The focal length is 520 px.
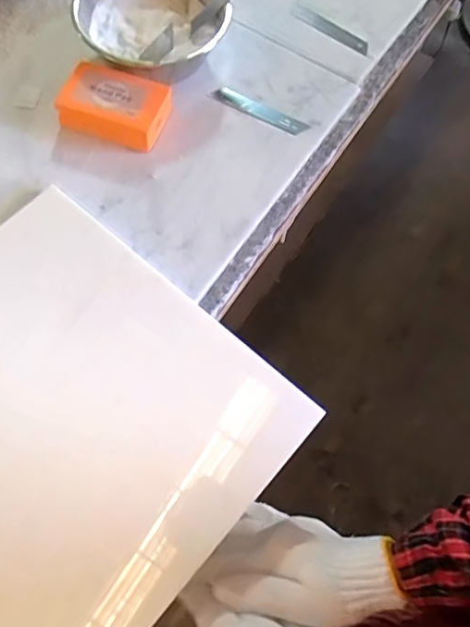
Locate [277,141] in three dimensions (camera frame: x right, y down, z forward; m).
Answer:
(0.040, -0.168, 0.515)

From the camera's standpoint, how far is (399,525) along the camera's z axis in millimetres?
1158

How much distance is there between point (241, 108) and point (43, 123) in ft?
0.64

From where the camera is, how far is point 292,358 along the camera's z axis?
4.458ft

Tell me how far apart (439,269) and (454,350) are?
22.1 centimetres

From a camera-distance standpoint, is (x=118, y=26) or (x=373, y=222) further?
(x=373, y=222)

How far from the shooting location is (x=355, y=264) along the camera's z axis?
1.38 meters

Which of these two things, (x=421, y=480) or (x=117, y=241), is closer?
(x=117, y=241)

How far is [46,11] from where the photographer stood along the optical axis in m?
0.57

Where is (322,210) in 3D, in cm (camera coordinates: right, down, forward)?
(18.6, -22.2, 114.0)

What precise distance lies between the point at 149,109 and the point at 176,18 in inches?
5.04

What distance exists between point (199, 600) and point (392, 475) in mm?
928

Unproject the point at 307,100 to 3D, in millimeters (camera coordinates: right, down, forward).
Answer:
(73, -216, 536)

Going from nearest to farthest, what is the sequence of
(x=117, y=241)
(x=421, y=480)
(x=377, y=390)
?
(x=117, y=241) → (x=421, y=480) → (x=377, y=390)

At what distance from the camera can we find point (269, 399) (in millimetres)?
403

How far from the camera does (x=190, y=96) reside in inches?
20.56

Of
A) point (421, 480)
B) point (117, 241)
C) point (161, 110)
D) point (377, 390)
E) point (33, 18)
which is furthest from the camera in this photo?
point (377, 390)

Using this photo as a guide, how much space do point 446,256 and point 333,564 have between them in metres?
1.19

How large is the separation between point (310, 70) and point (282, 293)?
2.724ft

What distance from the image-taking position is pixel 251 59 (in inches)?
21.81

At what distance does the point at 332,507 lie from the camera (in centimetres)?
115.6

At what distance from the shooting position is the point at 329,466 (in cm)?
120.6

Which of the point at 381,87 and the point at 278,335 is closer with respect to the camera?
the point at 381,87
